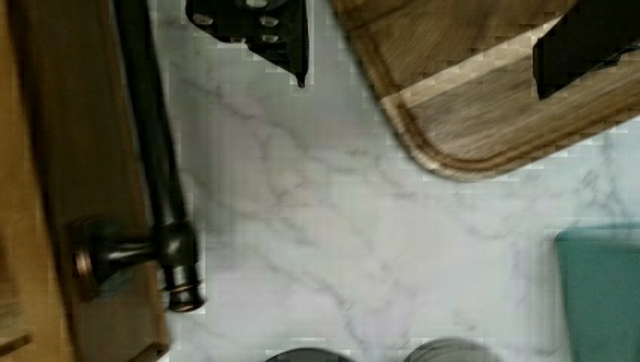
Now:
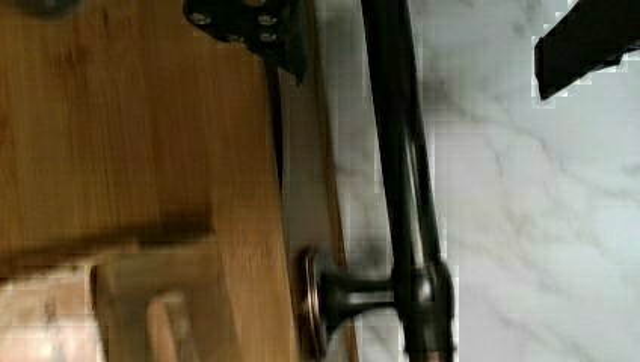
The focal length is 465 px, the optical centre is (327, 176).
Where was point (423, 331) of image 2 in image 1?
[175, 271]
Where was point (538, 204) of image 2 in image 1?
[292, 179]
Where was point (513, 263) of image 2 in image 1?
[277, 225]
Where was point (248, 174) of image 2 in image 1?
[15, 163]
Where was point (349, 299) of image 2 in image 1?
[116, 252]
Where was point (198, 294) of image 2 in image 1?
out of view
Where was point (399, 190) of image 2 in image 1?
[153, 172]
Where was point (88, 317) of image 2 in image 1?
out of view
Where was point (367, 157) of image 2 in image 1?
hidden
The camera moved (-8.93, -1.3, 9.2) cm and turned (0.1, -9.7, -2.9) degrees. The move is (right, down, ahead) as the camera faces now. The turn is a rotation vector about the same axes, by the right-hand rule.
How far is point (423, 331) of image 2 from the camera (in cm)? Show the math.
In image 1: (175, 271)
Lens distortion: small
Corrected for the turn = (175, 271) rotated by (-0.1, 9.7, 2.9) degrees = (254, 262)
Shift in x = 254 - 423 = -169 px
Pixels from centre = 254 - 327 = -73 px
Depth = (focal length * move right - pixels from centre * move ahead) / shift = (465 * (-8.93) - (-73) * 9.2) / (-169) = (-4152.45 - (-671.6)) / (-169) = -3480.85 / (-169) = 20.6 cm
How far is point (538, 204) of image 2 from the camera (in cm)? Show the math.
In image 1: (292, 179)
Lens distortion: small
Corrected for the turn = (292, 179) rotated by (-0.1, 9.7, 2.9) degrees = (371, 180)
Shift in x = 371 - 538 = -167 px
Pixels from centre = 371 - 327 = 44 px
Depth = (focal length * move right - pixels from centre * move ahead) / shift = (465 * (-8.93) - 44 * 9.2) / (-167) = (-4152.45 - 404.8) / (-167) = -4557.25 / (-167) = 27.3 cm
